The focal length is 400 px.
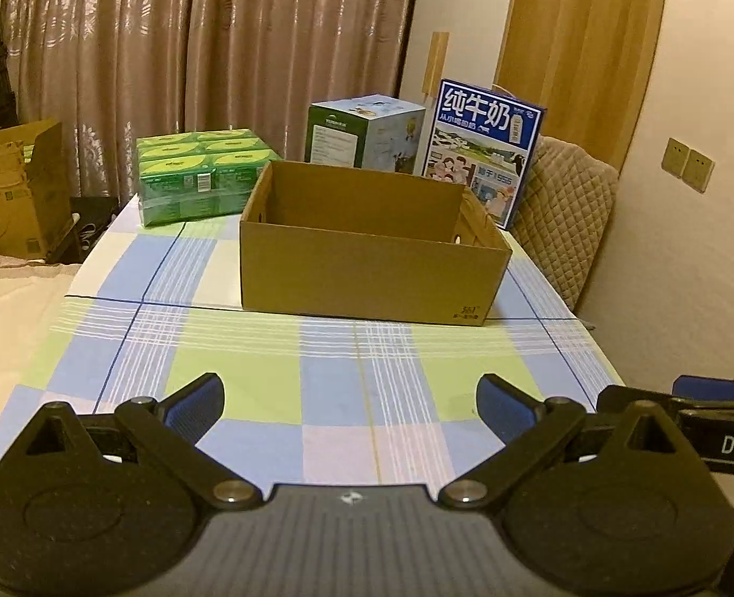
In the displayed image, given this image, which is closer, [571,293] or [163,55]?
[571,293]

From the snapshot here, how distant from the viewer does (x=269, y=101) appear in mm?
1446

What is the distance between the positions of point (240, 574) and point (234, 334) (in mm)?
442

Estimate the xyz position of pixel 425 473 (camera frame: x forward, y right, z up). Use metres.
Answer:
(0.352, 0.057, -0.168)

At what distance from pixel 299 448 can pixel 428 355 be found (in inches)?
8.13

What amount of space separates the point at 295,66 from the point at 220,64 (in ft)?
0.99

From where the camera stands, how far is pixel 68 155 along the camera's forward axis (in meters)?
1.35

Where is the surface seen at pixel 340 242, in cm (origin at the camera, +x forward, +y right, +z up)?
(44.4, -2.9, 6.3)

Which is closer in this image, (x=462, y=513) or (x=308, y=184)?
(x=462, y=513)

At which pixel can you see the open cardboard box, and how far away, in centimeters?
[366, 266], 46.7 centimeters

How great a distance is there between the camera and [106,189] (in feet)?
4.98

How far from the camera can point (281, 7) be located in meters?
1.22

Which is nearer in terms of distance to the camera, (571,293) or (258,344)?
(258,344)

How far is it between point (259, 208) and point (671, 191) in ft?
3.29

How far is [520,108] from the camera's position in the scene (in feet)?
2.21

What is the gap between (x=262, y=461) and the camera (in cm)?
33.4

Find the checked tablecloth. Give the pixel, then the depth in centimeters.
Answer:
(361,378), 44.1 centimeters

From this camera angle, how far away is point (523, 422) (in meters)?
0.10

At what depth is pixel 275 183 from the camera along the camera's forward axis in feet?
1.98
